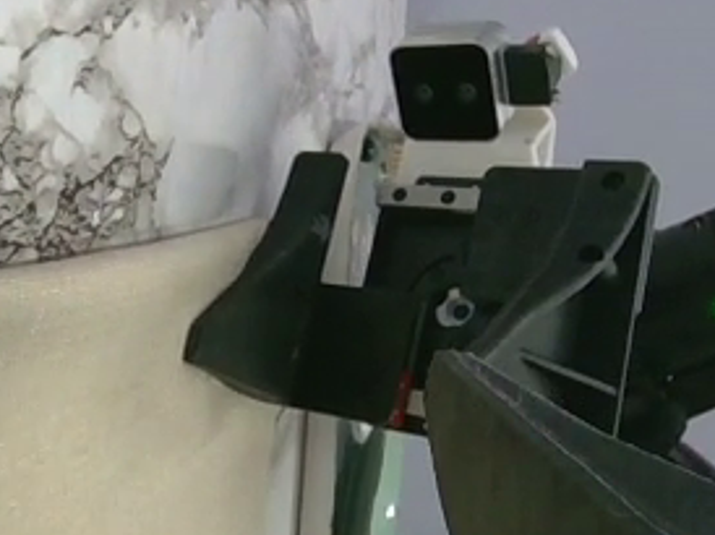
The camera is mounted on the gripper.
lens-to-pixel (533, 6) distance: 889 mm
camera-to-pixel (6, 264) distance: 200 mm
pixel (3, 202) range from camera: 196 mm
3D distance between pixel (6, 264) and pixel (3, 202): 13 mm
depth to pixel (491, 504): 126 mm
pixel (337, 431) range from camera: 575 mm
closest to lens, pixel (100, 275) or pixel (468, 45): pixel (100, 275)
